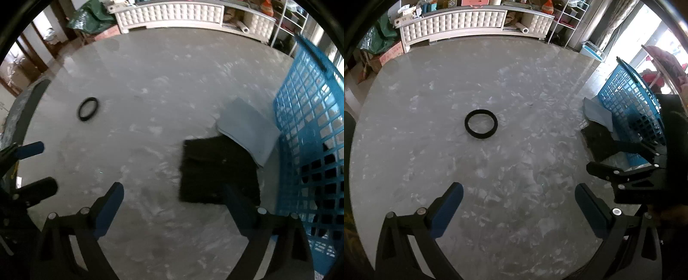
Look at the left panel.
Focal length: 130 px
Prompt: How much depth separates the pale blue cloth located at x=247, y=131 from pixel x=145, y=50? Reply in plain English.
Response: Looks like 3.0 inches.

Prompt: Please report the distance between the lens and pixel x=114, y=173. Reply in plain English.
Response: Maybe 5.4 inches.

Prompt: Find the distance between the desk located at x=150, y=90 and the camera. Reply in plain English.
Response: Roughly 6.7 inches.

